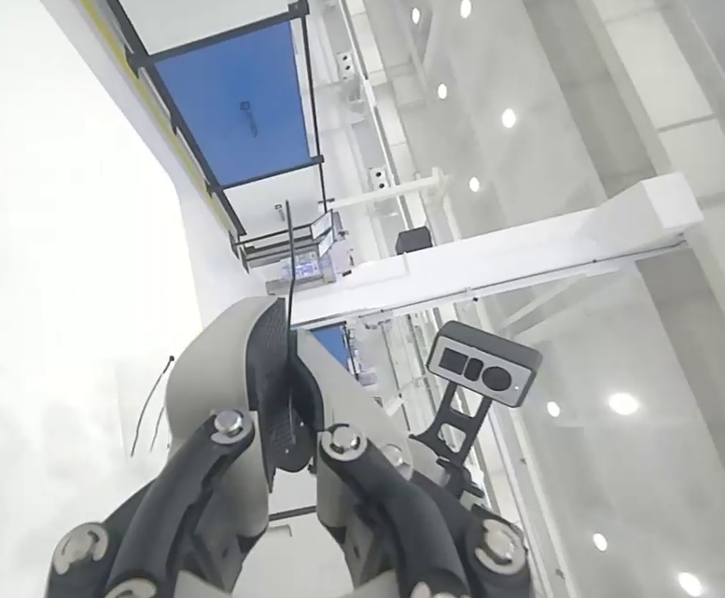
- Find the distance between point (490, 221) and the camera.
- ~4.80 m.
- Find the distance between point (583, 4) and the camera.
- ~3.39 m.
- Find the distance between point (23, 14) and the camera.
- ~0.34 m.
